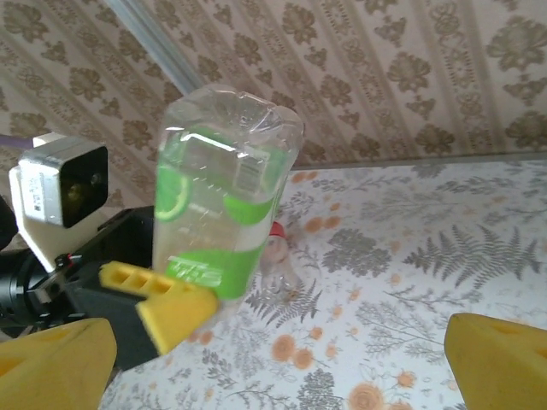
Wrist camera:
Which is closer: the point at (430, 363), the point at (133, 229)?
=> point at (133, 229)
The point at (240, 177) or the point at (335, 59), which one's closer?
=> point at (240, 177)
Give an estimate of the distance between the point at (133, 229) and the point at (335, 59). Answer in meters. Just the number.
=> 0.468
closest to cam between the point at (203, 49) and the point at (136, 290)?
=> point at (136, 290)
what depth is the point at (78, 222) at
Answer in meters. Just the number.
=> 0.194
